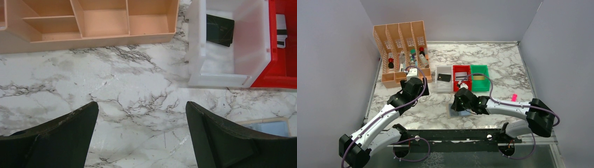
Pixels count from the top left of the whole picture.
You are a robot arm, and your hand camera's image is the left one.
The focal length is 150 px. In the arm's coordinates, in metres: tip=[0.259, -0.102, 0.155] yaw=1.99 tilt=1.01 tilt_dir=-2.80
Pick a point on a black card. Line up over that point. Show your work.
Black card: pixel (220, 29)
Spot straight below the gripper: (137, 105)
Gap right in the picture: about 0.172 m
Gap up in the picture: about 0.155 m
Picture right, in the arm's axes = (cos(yaw), sin(yaw)) = (cos(1.99), sin(1.99)) = (-0.407, 0.913)
Picture up, in the arm's axes = (-sin(yaw), cos(yaw)) = (-0.913, -0.407)
Move = gap right * picture right + gap up * picture up = 0.172 * (-0.407, 0.913) + 0.155 * (-0.913, -0.407) = (-0.212, 0.094) m
Target = tip + move = (0.259, -0.102) + (-0.212, 0.094) = (0.047, -0.008) m
Distance to move = sqrt((-0.212)^2 + 0.094^2) = 0.232 m
Already lined up (within 0.02 m)? 0.232 >= 0.02, so no
